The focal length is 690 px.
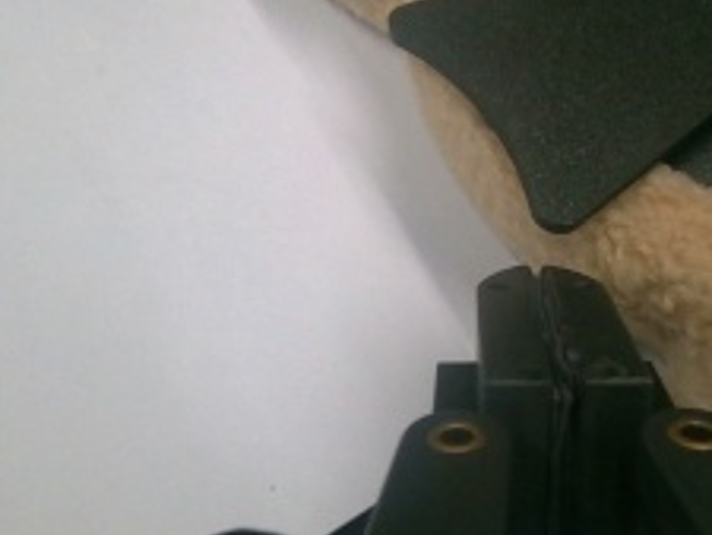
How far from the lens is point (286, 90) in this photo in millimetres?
160

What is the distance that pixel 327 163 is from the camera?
150mm

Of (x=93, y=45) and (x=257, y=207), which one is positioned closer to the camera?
(x=257, y=207)

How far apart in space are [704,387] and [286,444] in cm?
7.5

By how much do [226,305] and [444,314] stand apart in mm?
43

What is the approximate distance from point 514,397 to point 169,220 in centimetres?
9.8

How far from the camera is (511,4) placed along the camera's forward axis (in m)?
0.119

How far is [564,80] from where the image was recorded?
111 mm

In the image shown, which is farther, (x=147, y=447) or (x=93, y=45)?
(x=93, y=45)

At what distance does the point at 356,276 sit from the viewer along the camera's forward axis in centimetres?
13.9

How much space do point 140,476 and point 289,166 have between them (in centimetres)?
6.7

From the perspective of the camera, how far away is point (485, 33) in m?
0.117

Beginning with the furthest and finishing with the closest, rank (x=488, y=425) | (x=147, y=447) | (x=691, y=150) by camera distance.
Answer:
(x=147, y=447) → (x=691, y=150) → (x=488, y=425)

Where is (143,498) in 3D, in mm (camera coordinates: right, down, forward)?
(-37, 41, 129)

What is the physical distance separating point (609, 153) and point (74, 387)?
0.351 ft

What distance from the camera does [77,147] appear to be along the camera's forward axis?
0.162m

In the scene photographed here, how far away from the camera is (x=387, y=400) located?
0.128m

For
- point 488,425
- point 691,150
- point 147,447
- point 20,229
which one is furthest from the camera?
point 20,229

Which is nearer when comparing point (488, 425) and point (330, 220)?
point (488, 425)

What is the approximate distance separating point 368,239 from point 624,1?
6.6cm

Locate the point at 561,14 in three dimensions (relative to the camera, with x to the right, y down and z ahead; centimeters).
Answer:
(3.6, -4.5, 11.7)

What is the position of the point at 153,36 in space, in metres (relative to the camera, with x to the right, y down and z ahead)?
(-0.046, -0.054, 0.172)

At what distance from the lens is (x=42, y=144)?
164 millimetres
